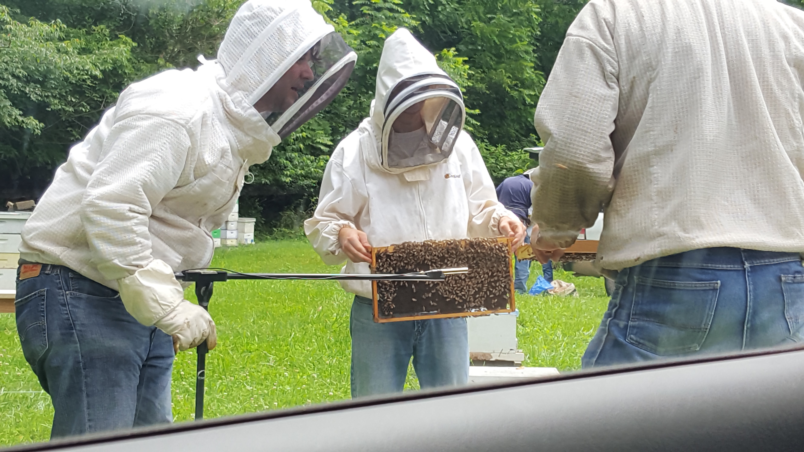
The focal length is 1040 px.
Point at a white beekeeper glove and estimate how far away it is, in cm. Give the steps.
Location: (166, 306)
Edge pixels: (129, 276), (214, 347)
Apparent size = √((214 - 129)² + (347 - 276)²) = 111 px
Physical size ≈ 30.2 cm
Depth = focal length · physical size / apparent size = 1040 · 30.2 / 111 = 283.0 cm
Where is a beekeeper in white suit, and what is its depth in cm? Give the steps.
Location: (404, 206)
Edge pixels: (398, 389), (411, 35)
Apparent size = √((411 - 398)² + (389 - 35)²) = 354 px
Physical size ≈ 119.3 cm
Depth = focal length · physical size / apparent size = 1040 · 119.3 / 354 = 350.5 cm
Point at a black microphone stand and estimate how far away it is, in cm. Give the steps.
Location: (228, 275)
Edge pixels: (204, 309), (465, 268)
Apparent size = √((465 - 204)² + (309 - 268)²) = 264 px
Physical size ≈ 72.4 cm
Depth = focal length · physical size / apparent size = 1040 · 72.4 / 264 = 285.2 cm
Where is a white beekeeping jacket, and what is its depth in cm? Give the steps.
Location: (401, 193)
Edge pixels: (370, 294), (432, 58)
Apparent size = √((432 - 370)² + (294 - 58)²) = 244 px
Physical size ≈ 82.8 cm
Depth = focal length · physical size / apparent size = 1040 · 82.8 / 244 = 352.9 cm
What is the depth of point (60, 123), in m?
2.730
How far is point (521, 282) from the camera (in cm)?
347.9
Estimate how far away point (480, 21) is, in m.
2.817
